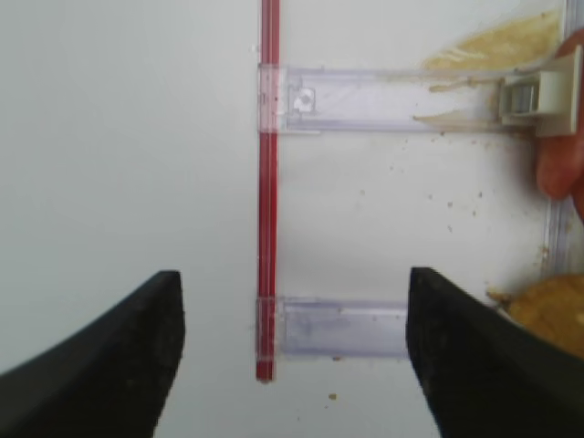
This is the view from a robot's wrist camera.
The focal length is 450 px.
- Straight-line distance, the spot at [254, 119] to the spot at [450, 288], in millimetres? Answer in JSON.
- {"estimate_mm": 181}
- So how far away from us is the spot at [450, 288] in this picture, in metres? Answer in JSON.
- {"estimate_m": 0.102}
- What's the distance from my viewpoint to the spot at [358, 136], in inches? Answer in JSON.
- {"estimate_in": 10.2}
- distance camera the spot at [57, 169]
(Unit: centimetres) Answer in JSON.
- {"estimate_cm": 27.0}
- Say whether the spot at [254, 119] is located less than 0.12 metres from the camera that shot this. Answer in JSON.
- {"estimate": false}
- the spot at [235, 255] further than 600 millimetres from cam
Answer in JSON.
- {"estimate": false}
